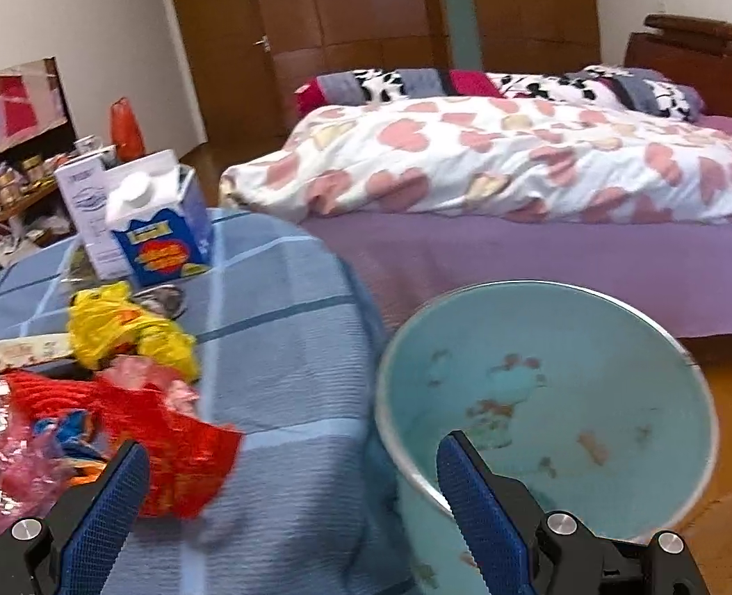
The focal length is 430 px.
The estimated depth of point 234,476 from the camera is 0.178 m.
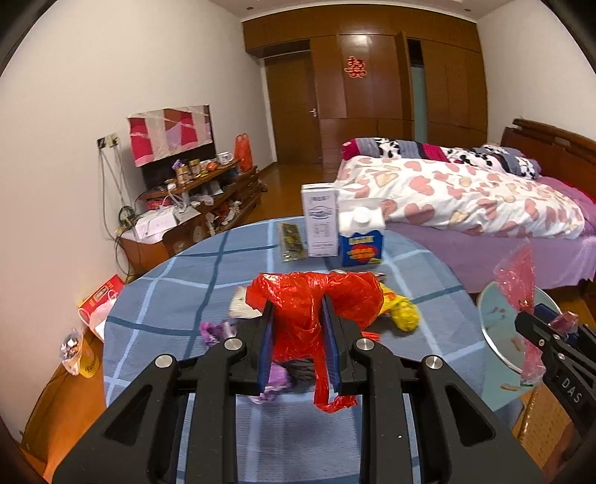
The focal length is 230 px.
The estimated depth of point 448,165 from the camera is 1.137 m.
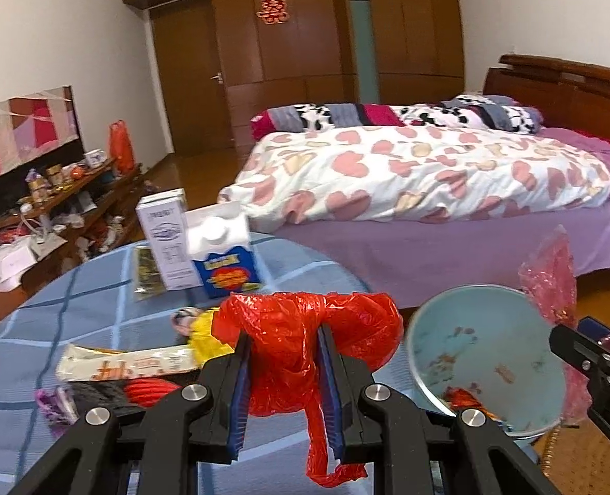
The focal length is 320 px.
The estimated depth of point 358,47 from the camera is 2.924 m.
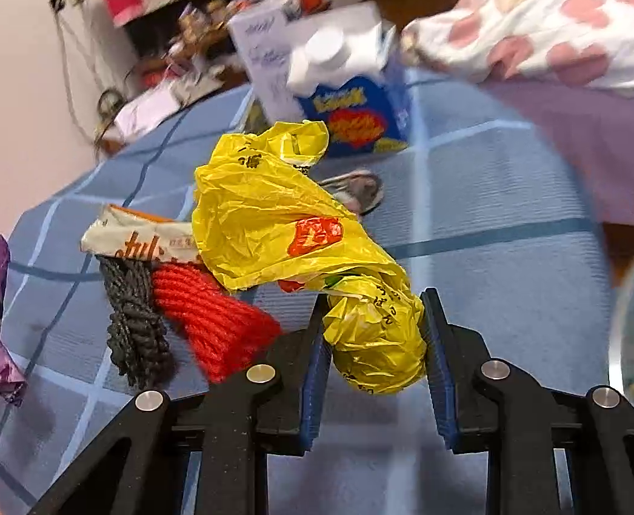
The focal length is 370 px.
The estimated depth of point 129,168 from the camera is 0.427 m.
